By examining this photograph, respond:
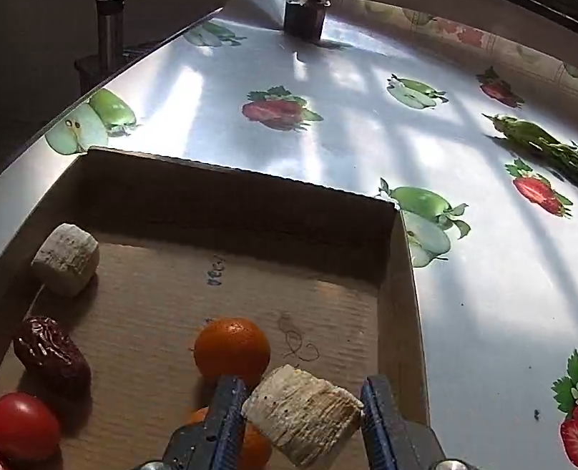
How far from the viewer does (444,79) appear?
55.8cm

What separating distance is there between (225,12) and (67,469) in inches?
22.57

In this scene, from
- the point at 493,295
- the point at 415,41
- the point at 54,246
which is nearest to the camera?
the point at 54,246

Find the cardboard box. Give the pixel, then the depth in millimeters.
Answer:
(398, 305), 220 millimeters

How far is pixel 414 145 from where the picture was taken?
1.296 feet

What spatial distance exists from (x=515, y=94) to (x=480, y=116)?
6.39 inches

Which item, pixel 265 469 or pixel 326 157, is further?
pixel 326 157

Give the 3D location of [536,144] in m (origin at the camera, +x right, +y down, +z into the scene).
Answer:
(0.276, -0.108, 0.433)

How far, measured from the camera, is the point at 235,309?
8.95 inches

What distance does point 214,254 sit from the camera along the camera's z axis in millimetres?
252

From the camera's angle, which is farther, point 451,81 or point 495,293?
point 451,81

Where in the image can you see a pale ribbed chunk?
(302, 418)

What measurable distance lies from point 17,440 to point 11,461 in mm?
14

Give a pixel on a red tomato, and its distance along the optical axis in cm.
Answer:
(24, 425), 14.0 cm

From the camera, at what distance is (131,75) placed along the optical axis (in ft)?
1.213

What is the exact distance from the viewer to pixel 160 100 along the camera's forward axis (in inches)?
15.00

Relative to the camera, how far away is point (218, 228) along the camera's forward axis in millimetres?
267

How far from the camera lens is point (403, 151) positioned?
1.253 feet

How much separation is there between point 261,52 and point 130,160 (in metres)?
0.320

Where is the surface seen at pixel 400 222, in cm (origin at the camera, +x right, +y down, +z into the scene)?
(6.4, -0.8, 25.0)
